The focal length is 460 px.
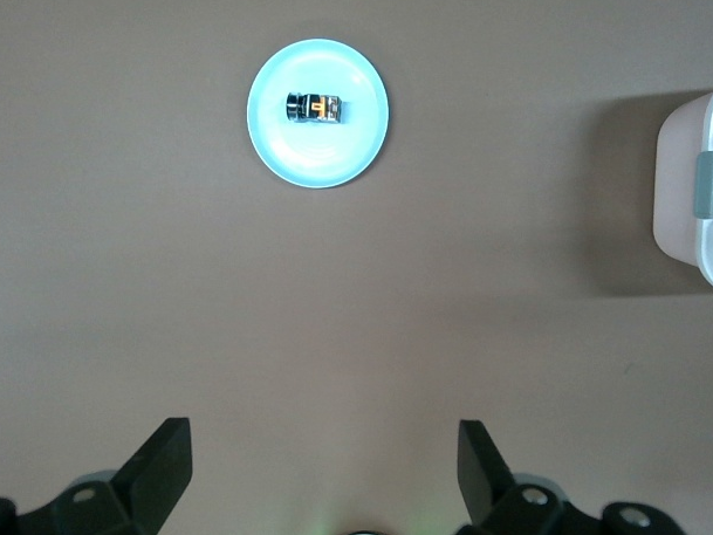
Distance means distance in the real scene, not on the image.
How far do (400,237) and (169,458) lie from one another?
20.28 inches

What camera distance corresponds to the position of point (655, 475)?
65.2 cm

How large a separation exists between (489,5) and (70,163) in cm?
60.8

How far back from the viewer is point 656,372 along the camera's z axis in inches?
24.66

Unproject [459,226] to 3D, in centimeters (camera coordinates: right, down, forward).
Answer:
(13.9, -5.5, 61.5)

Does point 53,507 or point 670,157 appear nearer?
point 53,507

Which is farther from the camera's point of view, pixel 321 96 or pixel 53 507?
pixel 321 96

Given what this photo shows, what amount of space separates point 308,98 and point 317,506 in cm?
60.3

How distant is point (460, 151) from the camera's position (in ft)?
1.965

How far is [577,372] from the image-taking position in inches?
25.02

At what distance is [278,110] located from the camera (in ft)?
1.978

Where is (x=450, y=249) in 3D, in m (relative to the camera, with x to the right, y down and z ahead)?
(0.128, -0.024, 0.621)

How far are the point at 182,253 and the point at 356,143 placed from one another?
295 millimetres

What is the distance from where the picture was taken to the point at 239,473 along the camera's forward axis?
0.707 meters

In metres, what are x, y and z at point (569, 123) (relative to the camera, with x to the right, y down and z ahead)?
(0.273, -0.185, 0.582)

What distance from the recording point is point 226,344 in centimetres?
67.2

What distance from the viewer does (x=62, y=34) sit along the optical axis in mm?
615

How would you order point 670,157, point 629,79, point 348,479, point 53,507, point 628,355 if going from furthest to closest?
point 348,479 → point 628,355 → point 629,79 → point 670,157 → point 53,507

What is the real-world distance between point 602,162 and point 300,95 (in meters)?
0.398

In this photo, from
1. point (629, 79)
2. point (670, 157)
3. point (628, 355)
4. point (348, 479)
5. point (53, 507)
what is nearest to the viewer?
point (53, 507)

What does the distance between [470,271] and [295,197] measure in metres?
0.260

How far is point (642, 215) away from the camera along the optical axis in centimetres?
59.4

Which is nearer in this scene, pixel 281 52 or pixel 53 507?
pixel 53 507
